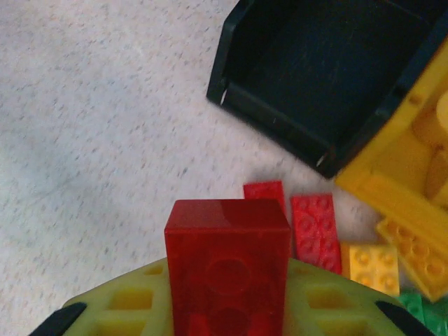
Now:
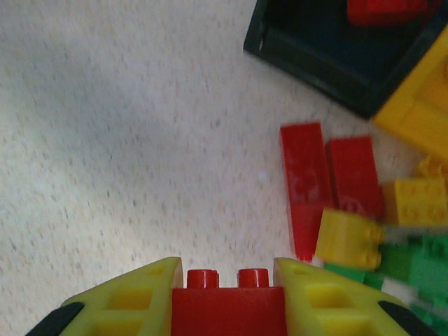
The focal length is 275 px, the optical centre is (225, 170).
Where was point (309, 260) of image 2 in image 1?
hidden
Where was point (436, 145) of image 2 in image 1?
[394, 210]
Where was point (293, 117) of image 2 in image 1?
[260, 165]
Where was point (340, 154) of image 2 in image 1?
[302, 211]
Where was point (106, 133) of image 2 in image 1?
[76, 178]
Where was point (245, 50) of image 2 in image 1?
[209, 98]
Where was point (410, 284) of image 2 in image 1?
out of view
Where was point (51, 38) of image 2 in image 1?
[17, 75]
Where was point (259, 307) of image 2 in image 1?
moved
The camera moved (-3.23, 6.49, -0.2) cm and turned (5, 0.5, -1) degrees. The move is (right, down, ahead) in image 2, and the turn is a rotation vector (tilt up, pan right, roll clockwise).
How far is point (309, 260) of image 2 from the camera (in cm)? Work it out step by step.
Same point in image 1: hidden, so can't triangulate
Estimated depth: about 19.3 cm
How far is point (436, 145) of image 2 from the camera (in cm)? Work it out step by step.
Same point in image 1: (394, 210)
Lens distortion: small
Corrected for the turn = (394, 210) rotated by (-5, -0.5, 1) degrees = (393, 238)
Parallax in y = 238 - 145 = 93 px
Pixels from centre = 238 - 170 = 68 px
Depth = (focal length * move down - pixels from centre * move ahead) / parallax = (275 * 6.49 - 68 * (-0.2)) / 93 = (1784.75 - (-13.6)) / 93 = 1798.35 / 93 = 19.3 cm
